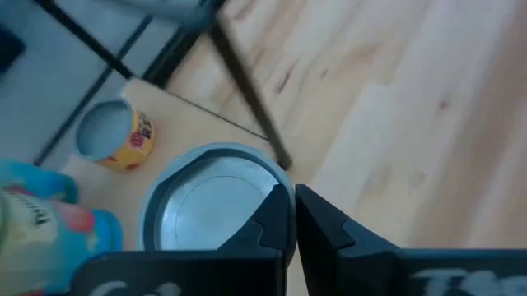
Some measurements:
Work out how far the silver-topped can @ (206, 205) is from the camera's viewpoint. No need to be exact. Don't use digits.
eleven centimetres

Measure the width of the yellow-labelled can @ (115, 135) from the image. No need to be exact. Don't use digits.
seven centimetres

In the actual world, the silver-topped can @ (206, 205) is how far from the pale shelf @ (185, 123)? No need to be exact. Don't use digits.
seventeen centimetres

